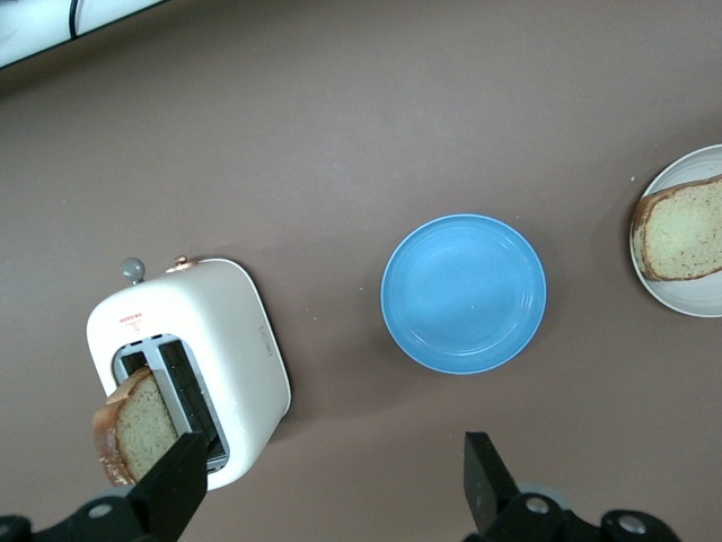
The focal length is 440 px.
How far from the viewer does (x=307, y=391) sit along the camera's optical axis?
0.592m

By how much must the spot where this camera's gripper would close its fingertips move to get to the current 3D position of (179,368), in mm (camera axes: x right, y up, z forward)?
(-175, -31, 272)

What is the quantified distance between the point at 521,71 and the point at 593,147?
124mm

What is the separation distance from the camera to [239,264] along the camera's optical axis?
570mm

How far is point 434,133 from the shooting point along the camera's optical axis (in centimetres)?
52.5

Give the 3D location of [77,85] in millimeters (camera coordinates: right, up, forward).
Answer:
(-363, 240, 547)

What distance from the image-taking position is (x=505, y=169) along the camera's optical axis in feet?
1.726

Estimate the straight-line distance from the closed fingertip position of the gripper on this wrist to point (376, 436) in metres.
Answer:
0.460

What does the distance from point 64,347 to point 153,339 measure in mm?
286

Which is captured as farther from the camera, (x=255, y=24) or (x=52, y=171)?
(x=52, y=171)

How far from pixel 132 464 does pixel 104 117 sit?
42.5cm

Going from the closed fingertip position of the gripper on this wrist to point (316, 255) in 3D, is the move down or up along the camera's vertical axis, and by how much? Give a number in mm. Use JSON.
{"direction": "up", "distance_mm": 88}

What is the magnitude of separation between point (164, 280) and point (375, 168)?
0.895ft

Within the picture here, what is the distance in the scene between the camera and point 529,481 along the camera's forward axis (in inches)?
23.19

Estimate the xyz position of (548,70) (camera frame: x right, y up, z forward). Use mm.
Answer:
(214, 238, 505)

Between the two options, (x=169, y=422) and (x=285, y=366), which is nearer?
(x=169, y=422)

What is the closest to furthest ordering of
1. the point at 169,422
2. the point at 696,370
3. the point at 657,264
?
the point at 169,422, the point at 657,264, the point at 696,370

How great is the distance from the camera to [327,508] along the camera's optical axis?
0.620 m

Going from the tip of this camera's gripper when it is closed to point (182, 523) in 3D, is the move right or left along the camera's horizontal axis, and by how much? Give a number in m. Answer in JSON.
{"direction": "left", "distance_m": 0.045}

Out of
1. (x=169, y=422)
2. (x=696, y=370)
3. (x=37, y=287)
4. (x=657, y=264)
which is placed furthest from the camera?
(x=37, y=287)

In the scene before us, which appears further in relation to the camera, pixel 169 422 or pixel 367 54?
pixel 367 54

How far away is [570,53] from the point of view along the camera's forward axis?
50.0 cm

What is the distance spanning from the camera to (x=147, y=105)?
545mm

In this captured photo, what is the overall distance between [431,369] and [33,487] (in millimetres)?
619

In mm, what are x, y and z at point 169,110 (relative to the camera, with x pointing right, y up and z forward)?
(-244, 207, 544)

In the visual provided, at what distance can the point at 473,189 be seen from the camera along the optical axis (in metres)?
0.533

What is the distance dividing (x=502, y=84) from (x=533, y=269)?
0.222 metres
